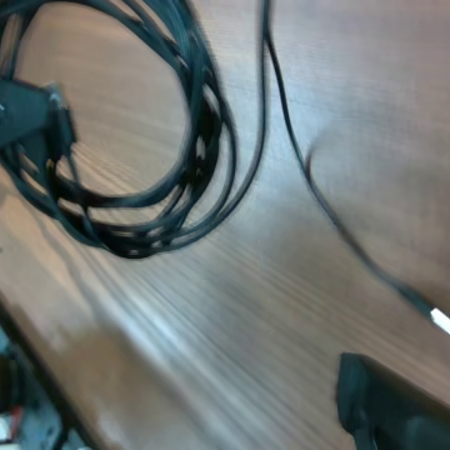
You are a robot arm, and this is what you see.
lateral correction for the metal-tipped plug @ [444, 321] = right
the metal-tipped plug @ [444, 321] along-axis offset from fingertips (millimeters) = 109
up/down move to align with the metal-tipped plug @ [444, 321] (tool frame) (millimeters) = down 70
